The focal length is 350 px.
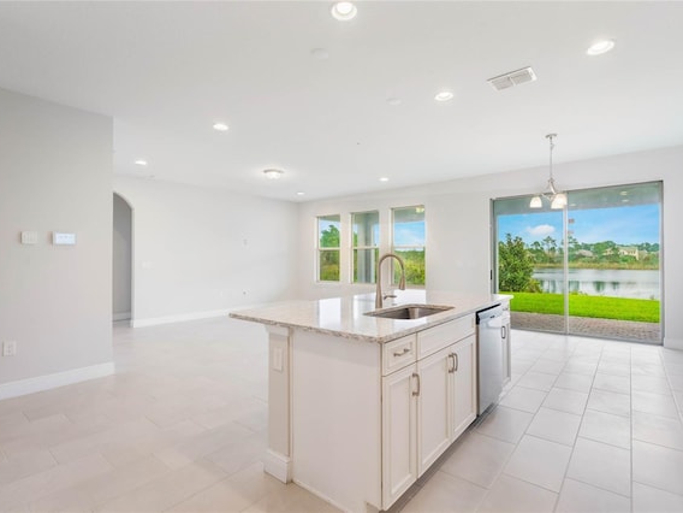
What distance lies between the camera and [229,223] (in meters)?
7.87

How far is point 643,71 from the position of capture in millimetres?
2739

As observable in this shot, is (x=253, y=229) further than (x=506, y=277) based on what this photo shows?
Yes

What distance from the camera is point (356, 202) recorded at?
8260 mm

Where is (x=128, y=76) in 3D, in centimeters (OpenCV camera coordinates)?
(-172, -145, 286)

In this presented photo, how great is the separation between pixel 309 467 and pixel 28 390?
2996 mm

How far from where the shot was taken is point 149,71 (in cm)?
279

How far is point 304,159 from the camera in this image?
5.30 meters

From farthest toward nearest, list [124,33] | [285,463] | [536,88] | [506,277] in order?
[506,277] > [536,88] > [124,33] > [285,463]

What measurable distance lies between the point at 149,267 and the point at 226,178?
219 cm

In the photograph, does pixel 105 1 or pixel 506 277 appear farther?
pixel 506 277

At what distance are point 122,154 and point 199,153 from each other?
110 centimetres

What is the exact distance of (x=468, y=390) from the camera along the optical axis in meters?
2.39

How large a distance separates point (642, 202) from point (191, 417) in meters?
6.34

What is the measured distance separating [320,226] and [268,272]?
1761 millimetres

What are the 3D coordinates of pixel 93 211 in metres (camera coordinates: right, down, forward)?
(-2.51, -0.46, 3.60)

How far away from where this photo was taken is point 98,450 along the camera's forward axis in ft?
7.49

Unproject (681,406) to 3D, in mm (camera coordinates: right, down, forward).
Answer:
(2803, 1234, 2847)

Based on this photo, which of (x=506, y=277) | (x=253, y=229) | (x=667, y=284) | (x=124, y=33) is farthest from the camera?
(x=253, y=229)

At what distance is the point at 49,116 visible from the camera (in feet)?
10.9

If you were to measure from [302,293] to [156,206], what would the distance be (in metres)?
4.13

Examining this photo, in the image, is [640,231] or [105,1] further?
[640,231]

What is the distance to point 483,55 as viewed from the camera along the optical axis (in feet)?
8.30
